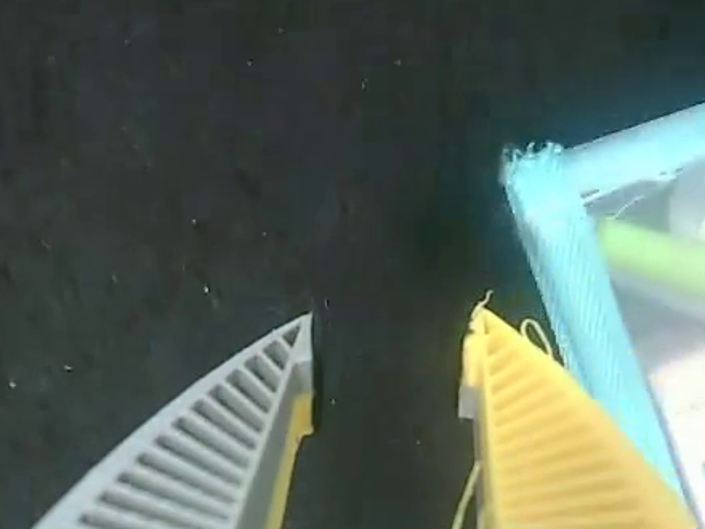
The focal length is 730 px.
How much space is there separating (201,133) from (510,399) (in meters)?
0.085

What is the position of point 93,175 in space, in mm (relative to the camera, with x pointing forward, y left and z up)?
(158, 55, 19)

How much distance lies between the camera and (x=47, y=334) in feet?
0.552

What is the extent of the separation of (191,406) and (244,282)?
0.181 ft

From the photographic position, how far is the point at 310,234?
15.7 cm

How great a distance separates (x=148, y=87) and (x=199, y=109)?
0.011 meters

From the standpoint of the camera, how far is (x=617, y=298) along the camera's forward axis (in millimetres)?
154

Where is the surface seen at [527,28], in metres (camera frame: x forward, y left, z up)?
(0.142, -0.035, 0.047)

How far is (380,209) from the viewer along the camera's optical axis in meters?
0.154

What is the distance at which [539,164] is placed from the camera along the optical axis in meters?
0.148

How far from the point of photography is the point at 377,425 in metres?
0.166

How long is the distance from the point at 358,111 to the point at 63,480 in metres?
0.110

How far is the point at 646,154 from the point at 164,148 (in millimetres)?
100

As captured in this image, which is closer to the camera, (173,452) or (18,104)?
(173,452)

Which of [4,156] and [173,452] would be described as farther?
[4,156]

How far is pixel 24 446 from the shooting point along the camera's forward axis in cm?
17.6

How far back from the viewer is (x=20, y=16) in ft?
0.500

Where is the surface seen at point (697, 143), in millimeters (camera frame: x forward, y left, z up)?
(145, -71, 25)

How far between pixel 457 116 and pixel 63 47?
82mm

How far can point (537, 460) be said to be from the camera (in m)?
0.099
